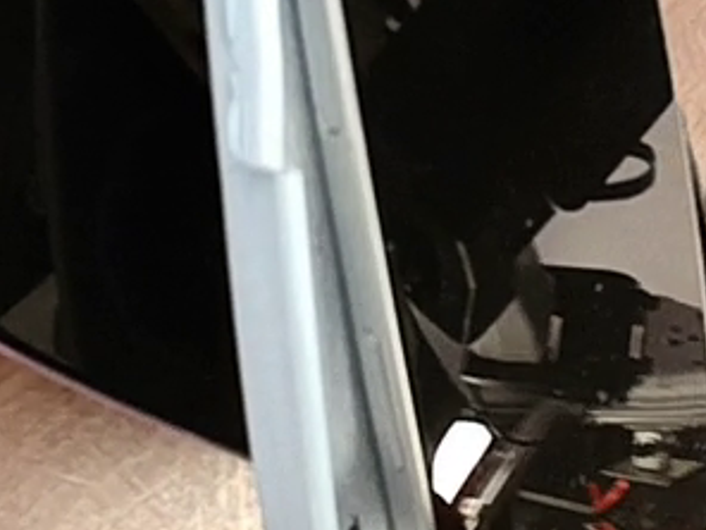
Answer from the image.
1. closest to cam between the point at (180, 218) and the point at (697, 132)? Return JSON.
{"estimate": "point at (180, 218)"}
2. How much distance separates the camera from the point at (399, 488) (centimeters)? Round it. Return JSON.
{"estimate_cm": 9}
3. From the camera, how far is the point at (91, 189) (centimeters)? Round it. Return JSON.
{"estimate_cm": 11}
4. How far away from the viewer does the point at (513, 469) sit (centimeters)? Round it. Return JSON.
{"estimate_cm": 10}
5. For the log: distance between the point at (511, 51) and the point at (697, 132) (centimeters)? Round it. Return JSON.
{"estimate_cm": 15}
